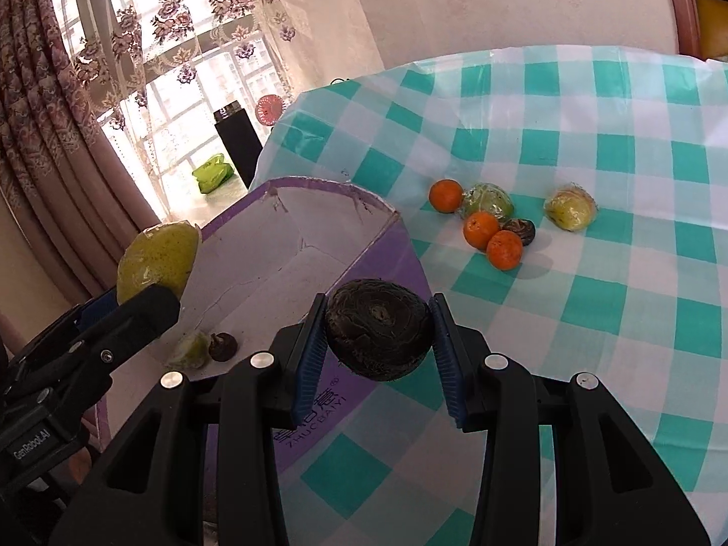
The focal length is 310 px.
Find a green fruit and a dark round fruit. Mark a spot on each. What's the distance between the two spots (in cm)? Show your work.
Green fruit: at (484, 196), depth ≈ 35.1 cm
Dark round fruit: at (379, 327), depth ≈ 10.2 cm
Offset across the image ≈ 14.3 cm
Depth offset = 35.1 - 10.2 = 24.9 cm
Distance = √(offset across the image² + depth offset²) = √(14.3² + 24.9²) = 28.7 cm
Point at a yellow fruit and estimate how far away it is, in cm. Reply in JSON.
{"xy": [162, 253], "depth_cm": 11.1}
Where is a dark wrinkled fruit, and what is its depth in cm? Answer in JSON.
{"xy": [523, 228], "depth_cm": 30.5}
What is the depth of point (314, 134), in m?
0.416
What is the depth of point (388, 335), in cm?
10.1
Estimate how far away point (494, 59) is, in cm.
43.1
